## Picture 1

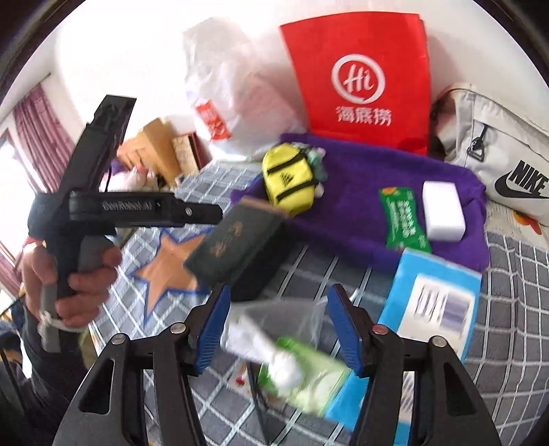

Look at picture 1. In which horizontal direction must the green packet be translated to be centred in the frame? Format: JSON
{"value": "left"}
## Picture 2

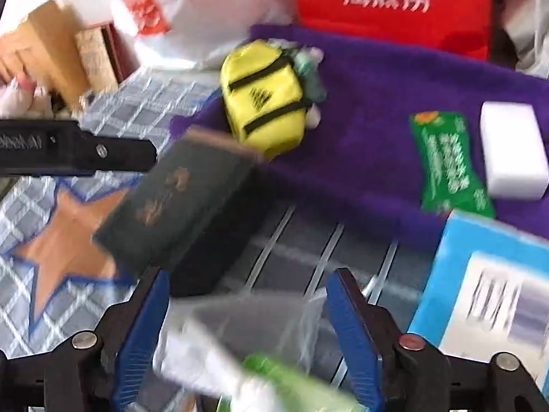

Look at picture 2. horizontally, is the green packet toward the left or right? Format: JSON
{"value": "right"}
